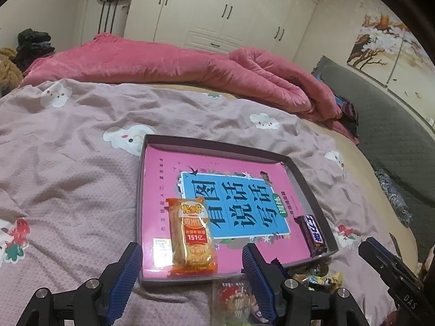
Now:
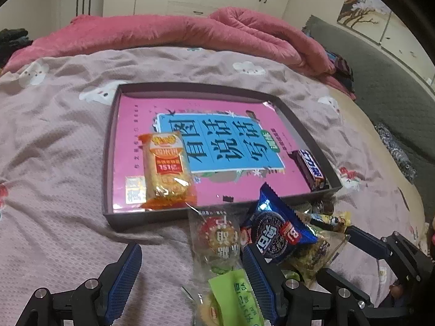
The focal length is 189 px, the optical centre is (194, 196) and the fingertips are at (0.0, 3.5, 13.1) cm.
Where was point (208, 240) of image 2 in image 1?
[227, 305]
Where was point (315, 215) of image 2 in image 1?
[312, 277]
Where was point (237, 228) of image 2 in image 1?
[250, 295]
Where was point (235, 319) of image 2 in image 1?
out of view
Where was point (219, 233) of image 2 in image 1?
[237, 300]
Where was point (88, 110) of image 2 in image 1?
[115, 158]
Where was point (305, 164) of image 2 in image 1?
[309, 230]
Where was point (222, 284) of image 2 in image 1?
out of view
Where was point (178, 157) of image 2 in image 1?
[203, 228]
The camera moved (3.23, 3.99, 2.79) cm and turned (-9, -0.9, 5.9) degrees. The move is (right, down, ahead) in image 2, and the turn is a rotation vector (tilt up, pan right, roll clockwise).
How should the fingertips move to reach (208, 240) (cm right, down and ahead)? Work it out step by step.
Match in image 1: (227, 305)
Lens distortion: too large to triangulate
Depth ≈ 14.2 cm
Right of the camera = (x - centre x) × depth / focal length = (208 - 194) × 14.2 / 189 = 1.1 cm
Down from the camera = (y - centre y) × depth / focal length = (240 - 196) × 14.2 / 189 = 3.3 cm
Offset = (right, down, depth) - fingertips = (1.1, 3.3, 14.2) - (0.0, 3.5, 13.1) = (1.1, -0.2, 1.1) cm
Would the fingertips close on that exact spot? maybe
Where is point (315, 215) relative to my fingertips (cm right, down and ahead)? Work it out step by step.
Match in image 1: (312, 277)
Lens distortion: too large to triangulate
Depth ≈ 19.7 cm
Right of the camera ≈ 15.0 cm
Down from the camera ≈ 2.3 cm
Offset = (right, down, depth) - fingertips = (15.0, 2.3, 19.7) - (0.0, 3.5, 13.1) = (15.0, -1.2, 6.6) cm
Would the fingertips close on that exact spot? no
